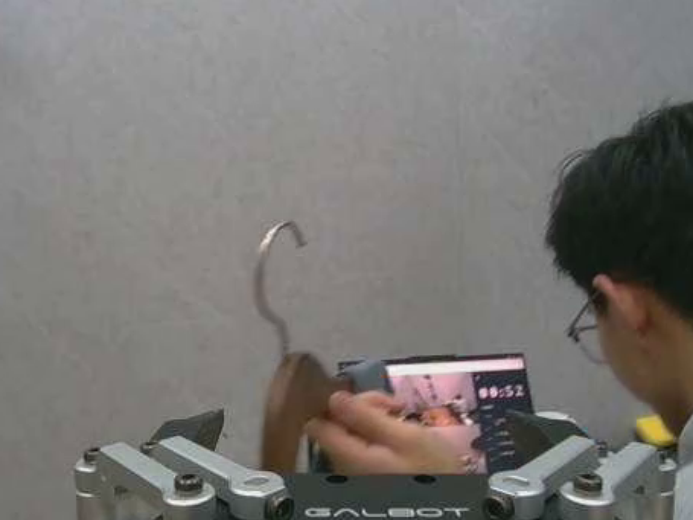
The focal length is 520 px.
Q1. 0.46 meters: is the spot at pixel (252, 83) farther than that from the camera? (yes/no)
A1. Yes

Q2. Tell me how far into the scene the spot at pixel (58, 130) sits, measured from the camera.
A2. 97.2 centimeters

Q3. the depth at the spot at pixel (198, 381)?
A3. 98.2 centimeters

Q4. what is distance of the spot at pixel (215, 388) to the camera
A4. 98.5 centimeters

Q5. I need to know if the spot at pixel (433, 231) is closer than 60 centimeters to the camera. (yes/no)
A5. No

